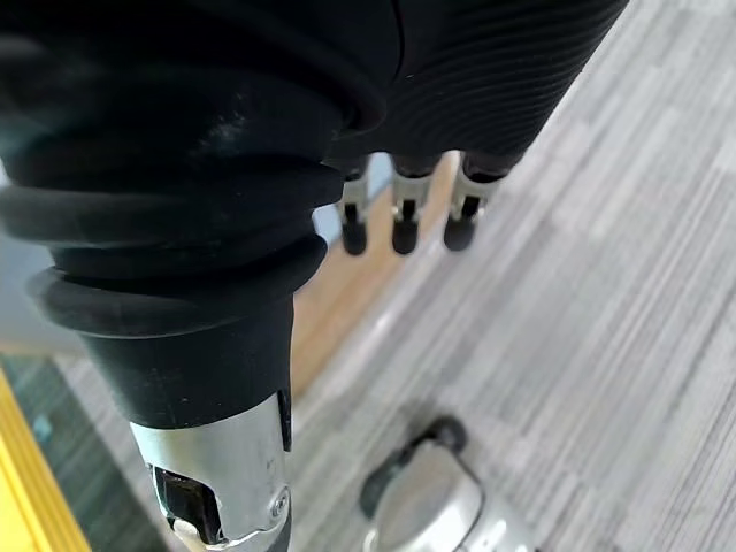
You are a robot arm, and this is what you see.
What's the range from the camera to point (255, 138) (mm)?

Around 52 mm

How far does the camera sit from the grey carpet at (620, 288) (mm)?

Around 506 mm

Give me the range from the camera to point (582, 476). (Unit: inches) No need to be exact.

Around 18 in

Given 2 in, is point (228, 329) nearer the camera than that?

No

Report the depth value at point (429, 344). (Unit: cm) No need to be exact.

Around 54 cm

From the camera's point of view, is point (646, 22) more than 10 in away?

Yes

